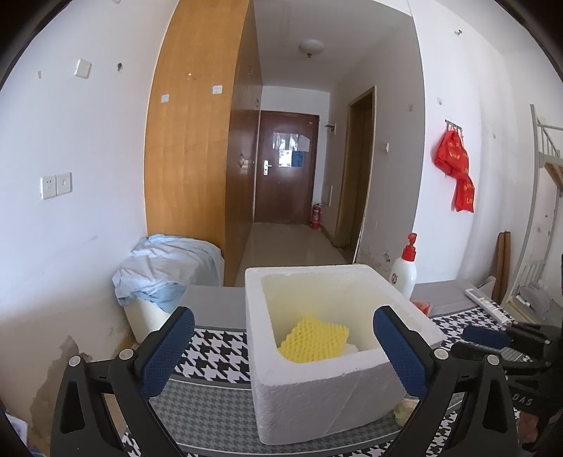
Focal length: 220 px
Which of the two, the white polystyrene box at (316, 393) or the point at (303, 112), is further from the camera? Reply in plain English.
The point at (303, 112) sits farther back.
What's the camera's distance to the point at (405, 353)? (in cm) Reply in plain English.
The depth is 7.3 centimeters.
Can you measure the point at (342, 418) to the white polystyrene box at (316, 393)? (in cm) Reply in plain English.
8.4 centimeters or so.
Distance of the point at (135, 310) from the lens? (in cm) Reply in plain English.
Maybe 94.6 centimeters.
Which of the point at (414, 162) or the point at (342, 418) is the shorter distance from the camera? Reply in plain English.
The point at (342, 418) is nearer the lens.
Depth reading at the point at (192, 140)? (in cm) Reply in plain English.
Its depth is about 114.6 centimeters.
